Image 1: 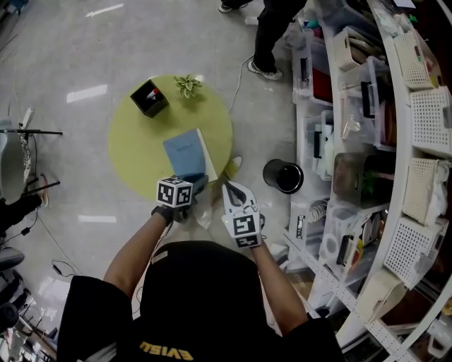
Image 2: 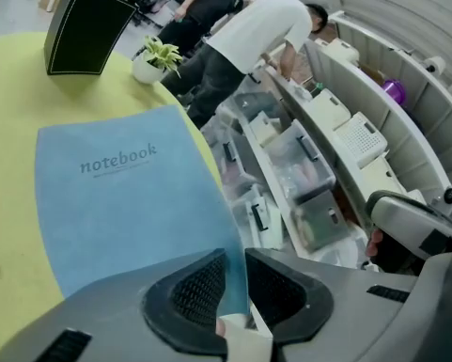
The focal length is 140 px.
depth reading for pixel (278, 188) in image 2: 0.815 m
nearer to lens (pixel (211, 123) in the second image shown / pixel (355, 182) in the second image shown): pixel (355, 182) in the second image shown
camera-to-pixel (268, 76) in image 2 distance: 1.070 m
